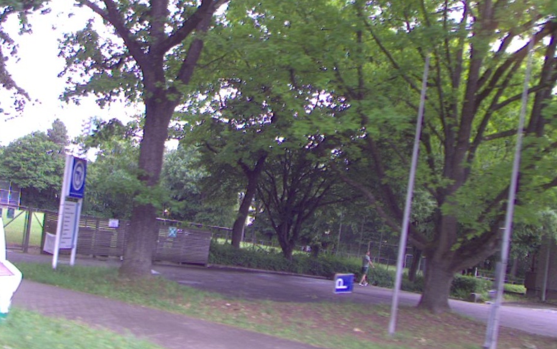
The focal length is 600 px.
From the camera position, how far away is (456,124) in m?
17.6

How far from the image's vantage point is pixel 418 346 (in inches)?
467

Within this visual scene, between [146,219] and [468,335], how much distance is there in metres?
7.98

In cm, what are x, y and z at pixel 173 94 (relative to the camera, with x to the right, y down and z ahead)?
(-264, -191, 1501)

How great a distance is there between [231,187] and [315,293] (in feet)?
42.9

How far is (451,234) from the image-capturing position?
16447mm

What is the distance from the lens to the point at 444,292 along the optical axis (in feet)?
55.8

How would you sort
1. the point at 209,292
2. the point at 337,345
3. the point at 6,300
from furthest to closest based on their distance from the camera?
1. the point at 209,292
2. the point at 337,345
3. the point at 6,300

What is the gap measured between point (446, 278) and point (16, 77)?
1948 cm

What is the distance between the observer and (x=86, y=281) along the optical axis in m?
13.7

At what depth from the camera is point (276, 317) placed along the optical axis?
41.4ft

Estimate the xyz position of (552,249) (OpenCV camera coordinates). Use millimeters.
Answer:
(13864, 3773, 32141)

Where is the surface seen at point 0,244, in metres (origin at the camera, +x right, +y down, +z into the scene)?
(-3.20, 0.76, 6.58)

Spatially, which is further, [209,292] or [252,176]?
[252,176]

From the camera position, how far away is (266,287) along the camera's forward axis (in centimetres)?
2043

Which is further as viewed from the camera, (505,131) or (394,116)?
(505,131)

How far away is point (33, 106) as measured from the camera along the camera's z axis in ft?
76.6

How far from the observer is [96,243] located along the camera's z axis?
23.4 meters

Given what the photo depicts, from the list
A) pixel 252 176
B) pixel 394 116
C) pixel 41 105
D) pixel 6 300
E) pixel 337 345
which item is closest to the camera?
pixel 6 300

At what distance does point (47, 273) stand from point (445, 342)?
9004 millimetres

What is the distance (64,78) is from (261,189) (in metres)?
17.0

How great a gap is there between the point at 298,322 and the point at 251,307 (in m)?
1.39
